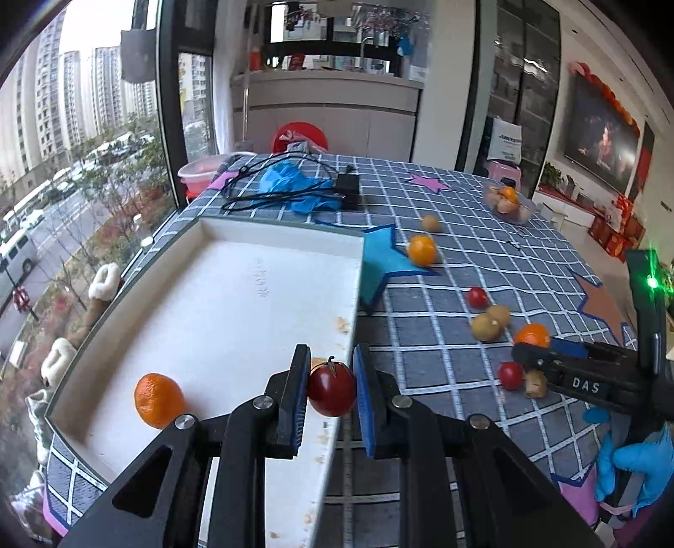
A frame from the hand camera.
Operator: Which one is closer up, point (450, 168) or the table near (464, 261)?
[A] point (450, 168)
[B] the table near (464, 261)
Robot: [B]
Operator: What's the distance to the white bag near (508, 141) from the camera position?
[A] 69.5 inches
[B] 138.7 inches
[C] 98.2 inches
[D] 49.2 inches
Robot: [D]
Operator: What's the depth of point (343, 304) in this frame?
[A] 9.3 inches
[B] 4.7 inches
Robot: [A]
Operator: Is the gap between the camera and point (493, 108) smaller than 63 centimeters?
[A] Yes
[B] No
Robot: [B]
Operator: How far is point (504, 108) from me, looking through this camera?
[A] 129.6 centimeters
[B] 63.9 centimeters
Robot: [A]
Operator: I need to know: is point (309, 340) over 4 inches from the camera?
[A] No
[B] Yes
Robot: [B]
